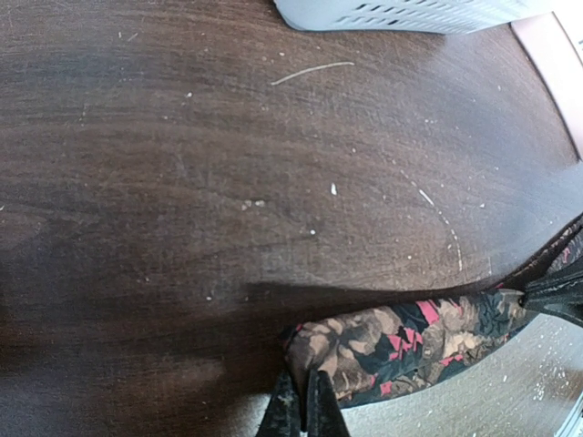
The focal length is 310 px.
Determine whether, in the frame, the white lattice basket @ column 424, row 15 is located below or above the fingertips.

Above

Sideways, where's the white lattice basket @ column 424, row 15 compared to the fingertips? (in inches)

Right: 2.7 inches

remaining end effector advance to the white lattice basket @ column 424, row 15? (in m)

0.111 metres

